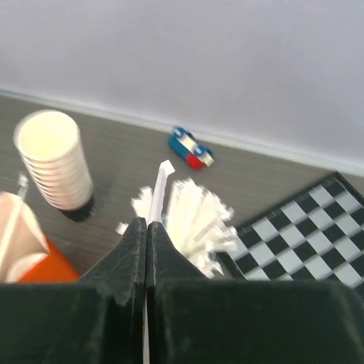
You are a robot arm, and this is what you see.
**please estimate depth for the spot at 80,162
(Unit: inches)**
19.7 in

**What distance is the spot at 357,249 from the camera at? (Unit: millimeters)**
637 mm

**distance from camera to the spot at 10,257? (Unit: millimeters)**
465 mm

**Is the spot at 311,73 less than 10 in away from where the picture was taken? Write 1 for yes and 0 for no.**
0

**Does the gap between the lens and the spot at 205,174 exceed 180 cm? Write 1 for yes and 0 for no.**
0

